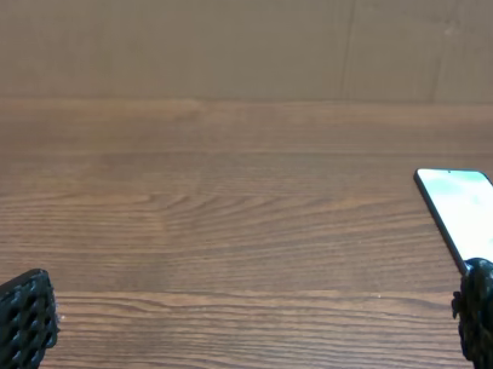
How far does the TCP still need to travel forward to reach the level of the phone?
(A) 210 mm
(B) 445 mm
(A)
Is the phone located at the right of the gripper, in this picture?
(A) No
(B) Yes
(B)
